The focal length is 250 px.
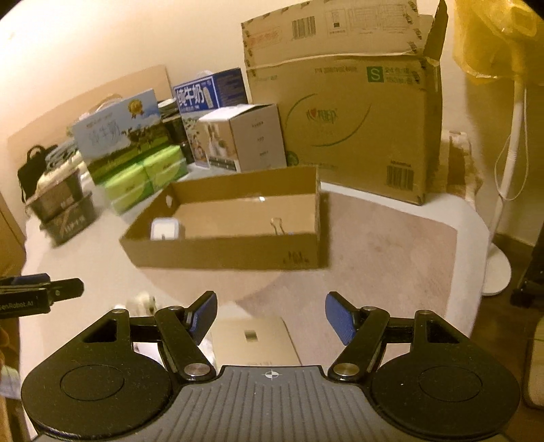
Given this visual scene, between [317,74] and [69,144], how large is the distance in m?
1.304

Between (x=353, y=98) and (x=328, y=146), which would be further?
(x=328, y=146)

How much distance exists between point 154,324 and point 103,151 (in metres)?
0.711

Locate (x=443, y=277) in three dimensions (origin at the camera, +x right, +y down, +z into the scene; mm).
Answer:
(236, 58, 290)

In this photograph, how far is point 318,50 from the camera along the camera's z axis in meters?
0.368

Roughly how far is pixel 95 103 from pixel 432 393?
78.15 inches

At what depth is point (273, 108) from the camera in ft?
1.653

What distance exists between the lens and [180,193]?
0.561m

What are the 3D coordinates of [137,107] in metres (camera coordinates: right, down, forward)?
(-0.395, -0.373, 0.598)

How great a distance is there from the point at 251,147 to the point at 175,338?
479 mm

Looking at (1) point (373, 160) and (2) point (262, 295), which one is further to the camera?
(1) point (373, 160)

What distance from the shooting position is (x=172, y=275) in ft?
1.289

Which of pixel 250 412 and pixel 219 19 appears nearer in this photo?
pixel 250 412

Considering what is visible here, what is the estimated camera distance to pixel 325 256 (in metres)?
0.370

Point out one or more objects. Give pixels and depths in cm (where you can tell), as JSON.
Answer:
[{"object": "flat tan box", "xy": [253, 342], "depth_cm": 25.2}, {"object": "white fan stand", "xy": [507, 170]}, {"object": "shallow cardboard tray", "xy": [218, 252], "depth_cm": 35.6}, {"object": "binder clip", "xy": [279, 226], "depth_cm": 45.1}]

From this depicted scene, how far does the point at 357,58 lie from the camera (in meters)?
0.332

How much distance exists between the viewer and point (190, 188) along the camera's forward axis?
0.547m

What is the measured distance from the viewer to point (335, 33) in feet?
1.076
